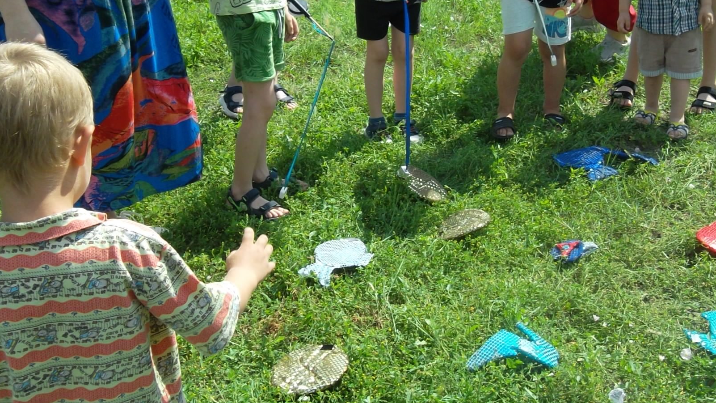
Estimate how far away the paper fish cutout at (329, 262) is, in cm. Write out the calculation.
Endpoints: (301, 275), (363, 243)
Physical span ≈ 29.4 cm
Span in pixels = √((363 - 301)² + (275 - 243)²) = 70 px
Focal length ≈ 830 px
Depth = focal length × physical span / span in pixels = 830 × 29.4 / 70 = 348.6 cm
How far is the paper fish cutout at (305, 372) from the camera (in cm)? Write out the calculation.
Endpoints: (272, 382), (346, 355)
Physical span ≈ 27.2 cm
Span in pixels = √((346 - 272)² + (382 - 355)²) = 79 px
Depth = focal length × physical span / span in pixels = 830 × 27.2 / 79 = 285.8 cm
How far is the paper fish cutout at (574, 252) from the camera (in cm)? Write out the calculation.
Endpoints: (550, 251), (598, 247)
Physical span ≈ 20.3 cm
Span in pixels = √((598 - 550)² + (251 - 247)²) = 48 px
Depth = focal length × physical span / span in pixels = 830 × 20.3 / 48 = 351.0 cm
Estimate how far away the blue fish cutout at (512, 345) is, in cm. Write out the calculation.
Endpoints: (467, 360), (559, 358)
Physical span ≈ 31.8 cm
Span in pixels = √((559 - 467)² + (360 - 358)²) = 92 px
Depth = focal length × physical span / span in pixels = 830 × 31.8 / 92 = 286.9 cm
